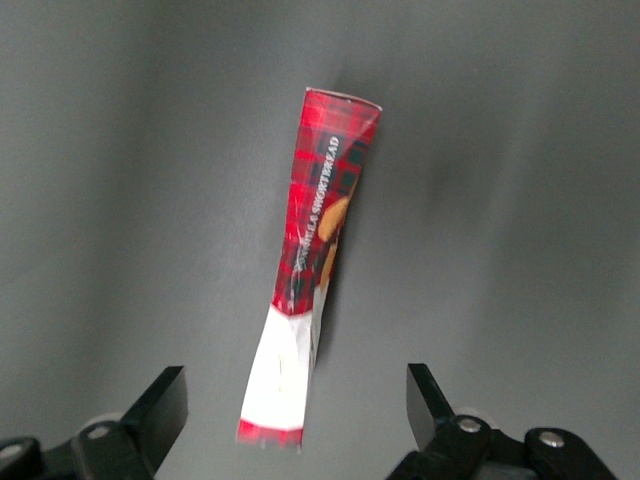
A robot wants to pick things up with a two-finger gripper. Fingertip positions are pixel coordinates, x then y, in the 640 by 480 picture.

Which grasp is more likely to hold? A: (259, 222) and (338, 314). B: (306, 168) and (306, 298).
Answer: A

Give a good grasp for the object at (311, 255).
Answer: [[261, 266], [337, 282]]

